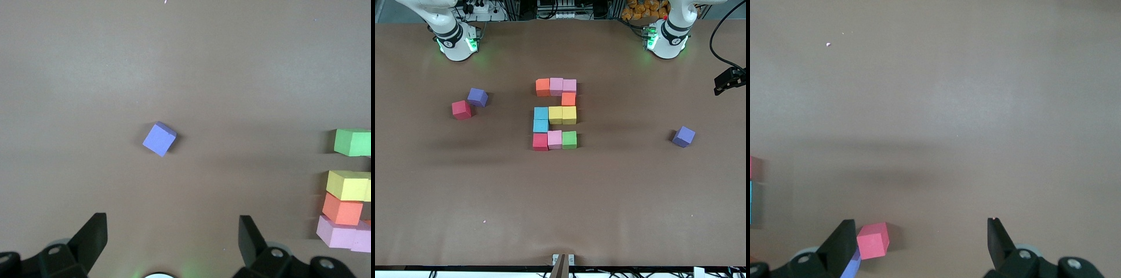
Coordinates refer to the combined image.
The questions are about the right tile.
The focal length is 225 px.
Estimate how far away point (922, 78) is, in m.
0.560
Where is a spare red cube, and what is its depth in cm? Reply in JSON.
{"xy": [873, 241], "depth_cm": 53.3}
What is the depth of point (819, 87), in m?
0.563
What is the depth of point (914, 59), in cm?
55.6
